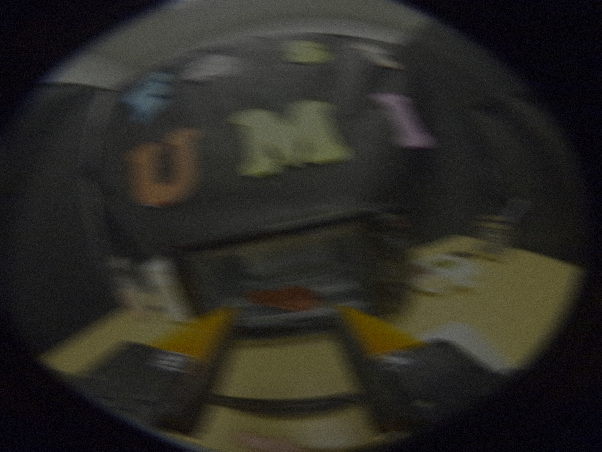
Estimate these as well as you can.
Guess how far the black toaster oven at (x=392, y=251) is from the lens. Around 8.9 inches.
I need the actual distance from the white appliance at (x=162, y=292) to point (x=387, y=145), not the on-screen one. It's about 31.5 inches.
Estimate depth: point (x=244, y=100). Looks like 23.5 inches.
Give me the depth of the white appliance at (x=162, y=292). It's about 12.0 inches away.
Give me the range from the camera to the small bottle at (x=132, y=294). I'd estimate 12.2 inches.
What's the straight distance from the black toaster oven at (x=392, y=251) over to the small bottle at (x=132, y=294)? Estimated: 20.5 inches.
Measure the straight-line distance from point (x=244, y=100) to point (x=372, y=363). 33.6 inches or so.
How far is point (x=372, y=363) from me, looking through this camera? Roughly 2.6 inches from the viewpoint.
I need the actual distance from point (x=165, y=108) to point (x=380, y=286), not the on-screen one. Estimated: 39.6 inches.
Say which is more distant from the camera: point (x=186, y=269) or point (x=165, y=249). That's point (x=165, y=249).
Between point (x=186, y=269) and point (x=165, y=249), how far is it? Around 18.3 inches.
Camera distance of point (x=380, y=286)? I'd say 9.4 inches.
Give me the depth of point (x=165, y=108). Somewhere near 22.1 inches.
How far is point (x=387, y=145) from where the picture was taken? It's about 23.9 inches away.
